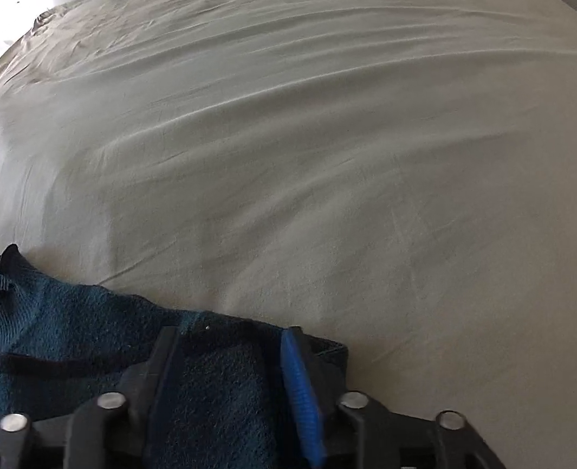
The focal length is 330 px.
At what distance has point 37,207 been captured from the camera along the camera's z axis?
0.245 meters

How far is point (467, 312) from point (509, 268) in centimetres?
4.3

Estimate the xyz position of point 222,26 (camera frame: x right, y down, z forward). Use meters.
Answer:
(-0.084, -0.310, 0.424)

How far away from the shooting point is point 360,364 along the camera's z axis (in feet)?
0.518

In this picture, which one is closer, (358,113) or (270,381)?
(270,381)

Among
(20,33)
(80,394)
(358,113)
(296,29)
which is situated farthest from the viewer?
(20,33)

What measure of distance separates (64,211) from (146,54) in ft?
1.012

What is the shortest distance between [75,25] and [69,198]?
0.909m

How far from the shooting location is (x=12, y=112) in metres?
0.405

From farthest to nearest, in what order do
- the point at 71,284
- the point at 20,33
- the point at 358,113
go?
the point at 20,33
the point at 358,113
the point at 71,284

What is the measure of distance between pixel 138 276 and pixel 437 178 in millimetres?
210

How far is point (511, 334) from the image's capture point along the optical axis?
151mm

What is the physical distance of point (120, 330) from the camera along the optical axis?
172 mm

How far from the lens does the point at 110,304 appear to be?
177 mm

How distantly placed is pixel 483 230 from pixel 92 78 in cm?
52.1

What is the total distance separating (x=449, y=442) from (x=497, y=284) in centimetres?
13.8

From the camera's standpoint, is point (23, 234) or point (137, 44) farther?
point (137, 44)

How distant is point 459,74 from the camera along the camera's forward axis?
0.927 feet

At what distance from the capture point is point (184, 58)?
14.81 inches

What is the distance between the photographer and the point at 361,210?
20.8 cm

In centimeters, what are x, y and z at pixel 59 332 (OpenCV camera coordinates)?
(-14.5, 6.3, 17.3)

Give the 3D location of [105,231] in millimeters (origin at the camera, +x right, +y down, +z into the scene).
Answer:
(-132, -3, 219)

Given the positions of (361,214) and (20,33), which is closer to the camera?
(361,214)
